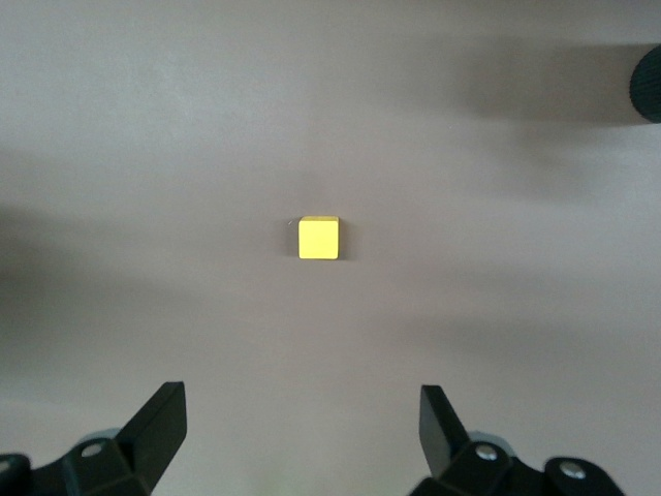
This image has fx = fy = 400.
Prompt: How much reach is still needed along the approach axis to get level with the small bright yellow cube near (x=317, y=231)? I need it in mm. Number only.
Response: 353

